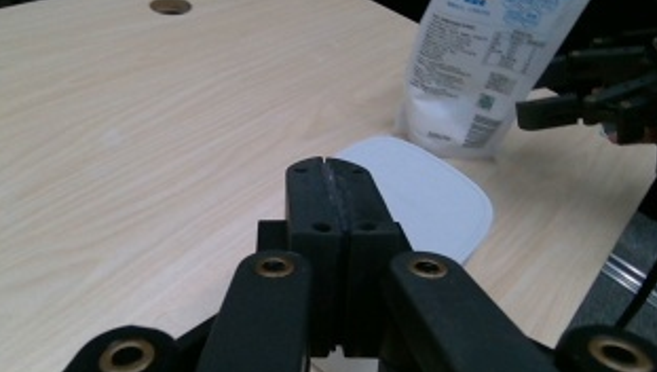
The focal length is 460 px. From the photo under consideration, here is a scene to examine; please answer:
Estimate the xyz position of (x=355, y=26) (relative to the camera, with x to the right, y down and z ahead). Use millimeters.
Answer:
(33, -200, 584)

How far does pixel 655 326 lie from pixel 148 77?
1.304 m

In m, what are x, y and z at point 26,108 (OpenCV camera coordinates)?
(-0.255, -0.065, 0.368)

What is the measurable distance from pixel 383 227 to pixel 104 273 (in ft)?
0.809

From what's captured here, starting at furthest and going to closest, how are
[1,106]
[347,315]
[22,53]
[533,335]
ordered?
1. [22,53]
2. [1,106]
3. [533,335]
4. [347,315]

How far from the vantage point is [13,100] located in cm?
37.2

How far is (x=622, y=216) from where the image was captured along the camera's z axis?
0.412 meters

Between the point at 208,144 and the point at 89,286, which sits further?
the point at 208,144

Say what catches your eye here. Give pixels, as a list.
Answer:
- container (421,193)

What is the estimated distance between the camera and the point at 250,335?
0.198ft

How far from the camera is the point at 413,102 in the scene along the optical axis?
1.329 feet

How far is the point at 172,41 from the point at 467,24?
0.993 ft

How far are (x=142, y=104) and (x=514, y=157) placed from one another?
346 millimetres

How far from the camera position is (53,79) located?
1.324 feet

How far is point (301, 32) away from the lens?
54.7cm

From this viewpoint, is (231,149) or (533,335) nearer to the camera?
(533,335)

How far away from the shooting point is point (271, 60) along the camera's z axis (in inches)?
19.37

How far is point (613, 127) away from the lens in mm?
351
